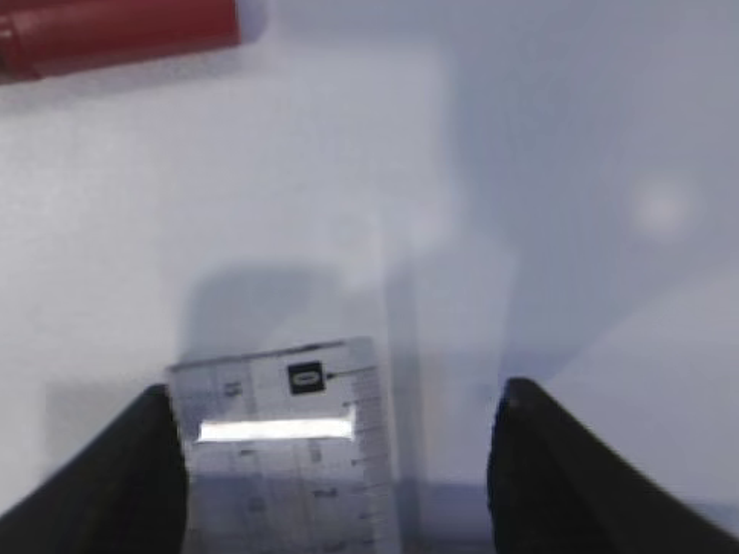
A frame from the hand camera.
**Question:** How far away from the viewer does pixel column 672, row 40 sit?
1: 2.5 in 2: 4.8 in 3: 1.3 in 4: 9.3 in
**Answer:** 2

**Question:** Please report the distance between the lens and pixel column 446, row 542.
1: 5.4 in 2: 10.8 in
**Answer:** 1

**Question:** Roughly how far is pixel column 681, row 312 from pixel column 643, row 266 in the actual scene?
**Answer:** 0.4 in

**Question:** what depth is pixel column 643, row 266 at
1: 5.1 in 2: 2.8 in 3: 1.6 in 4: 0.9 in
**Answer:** 1

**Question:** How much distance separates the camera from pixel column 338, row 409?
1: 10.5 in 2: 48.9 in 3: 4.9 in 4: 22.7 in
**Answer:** 3

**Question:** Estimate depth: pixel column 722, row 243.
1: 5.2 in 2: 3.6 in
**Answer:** 1

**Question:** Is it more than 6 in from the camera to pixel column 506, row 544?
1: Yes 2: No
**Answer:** 2

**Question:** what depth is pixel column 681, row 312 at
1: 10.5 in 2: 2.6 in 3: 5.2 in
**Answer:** 3

